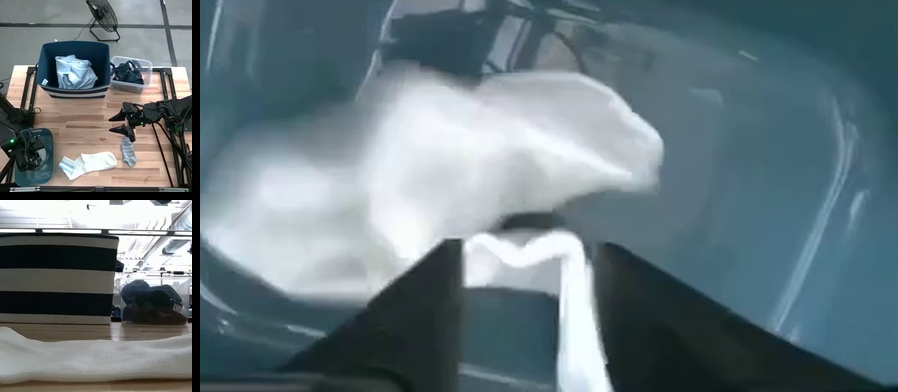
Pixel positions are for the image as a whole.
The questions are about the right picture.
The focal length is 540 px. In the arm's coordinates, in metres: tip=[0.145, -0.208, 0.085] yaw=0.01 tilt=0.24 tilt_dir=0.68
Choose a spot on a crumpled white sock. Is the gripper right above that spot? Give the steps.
Crumpled white sock: pixel (423, 172)
Where the gripper would land: (469, 195)
Offset right in the picture ~ -0.015 m
Offset up in the picture ~ 0.008 m
Picture right, in the arm's axes = (cos(yaw), sin(yaw)) = (cos(0.01), sin(0.01)) = (1.000, 0.010)
Picture up, in the arm's axes = (-sin(yaw), cos(yaw)) = (-0.010, 1.000)
Move = offset right * picture right + offset up * picture up = -0.015 * (1.000, 0.010) + 0.008 * (-0.010, 1.000) = (-0.015, 0.008) m
New position = tip + move = (0.145, -0.208) + (-0.015, 0.008) = (0.130, -0.200) m
Length of the move = sqrt((-0.015)**2 + 0.008**2) = 0.017 m
Lined up (within 0.02 m)? 0.017 < 0.02, so yes
